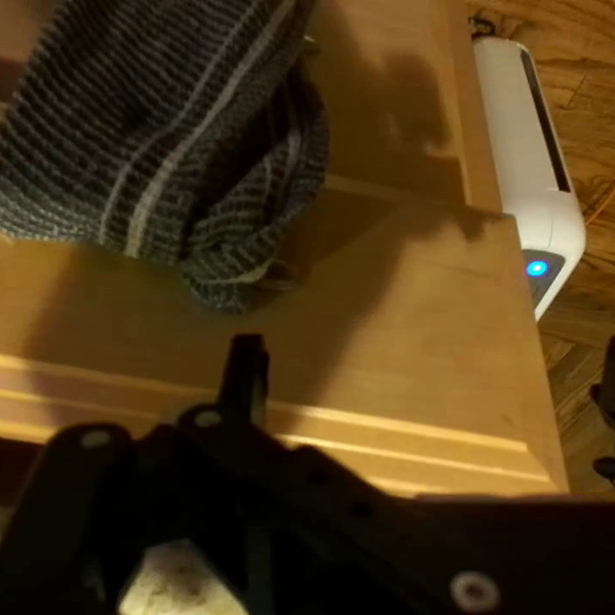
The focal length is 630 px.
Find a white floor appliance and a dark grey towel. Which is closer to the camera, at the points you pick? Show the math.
White floor appliance: pixel (531, 145), depth ≈ 73.3 cm
Dark grey towel: pixel (154, 127), depth ≈ 20.6 cm
Compare the depths: 20.6 < 73.3
Answer: dark grey towel
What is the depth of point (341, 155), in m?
0.363
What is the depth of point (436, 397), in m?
0.212
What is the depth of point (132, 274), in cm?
21.5
